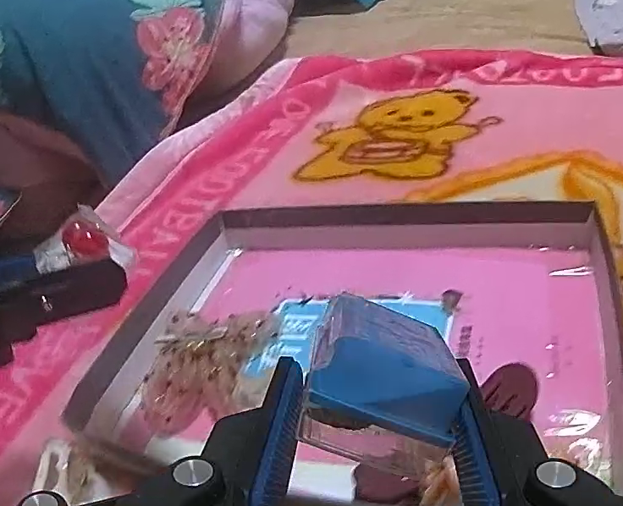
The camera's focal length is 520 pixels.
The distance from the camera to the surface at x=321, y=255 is 0.409 meters.
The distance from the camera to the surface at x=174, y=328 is 0.339 meters.
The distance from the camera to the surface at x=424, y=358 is 0.108 meters.
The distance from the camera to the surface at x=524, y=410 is 0.232 meters.
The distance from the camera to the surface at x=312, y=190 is 0.499 meters.
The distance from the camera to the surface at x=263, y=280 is 0.404 meters.
